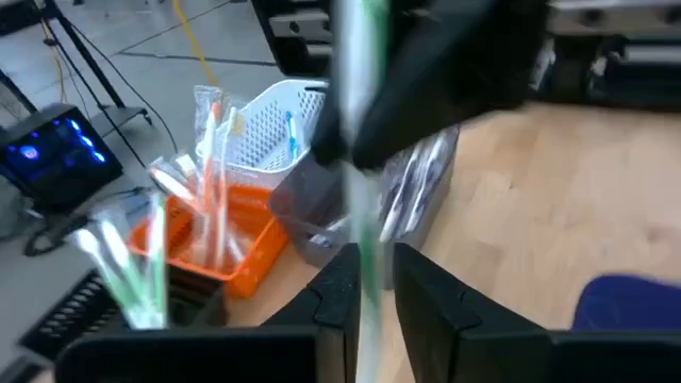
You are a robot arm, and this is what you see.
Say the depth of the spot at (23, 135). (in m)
1.820 m or so.
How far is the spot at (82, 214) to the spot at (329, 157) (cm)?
Straight line: 240.1 cm.
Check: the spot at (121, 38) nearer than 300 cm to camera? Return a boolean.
false
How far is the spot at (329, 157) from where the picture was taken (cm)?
It's about 9.6 cm away.
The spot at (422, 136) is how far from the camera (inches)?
The camera is 4.1 in from the spot at (422, 136).
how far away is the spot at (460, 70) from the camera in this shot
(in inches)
I'd say 4.3 in.
